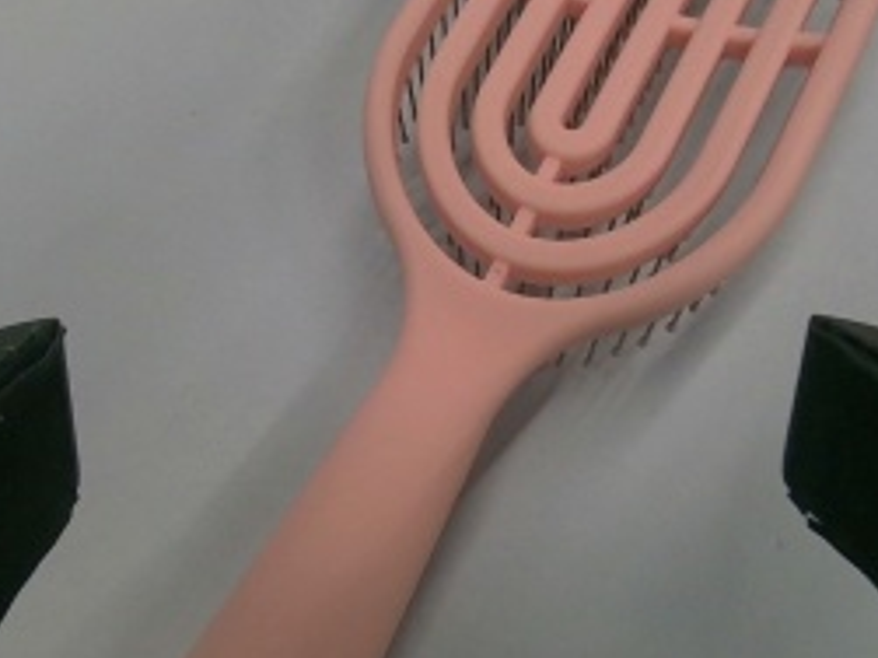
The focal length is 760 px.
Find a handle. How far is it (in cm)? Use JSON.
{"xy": [292, 649], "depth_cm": 10.7}
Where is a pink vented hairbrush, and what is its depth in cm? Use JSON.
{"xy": [624, 40], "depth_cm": 13.9}
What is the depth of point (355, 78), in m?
0.173
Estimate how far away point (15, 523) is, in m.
0.077
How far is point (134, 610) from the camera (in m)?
0.141
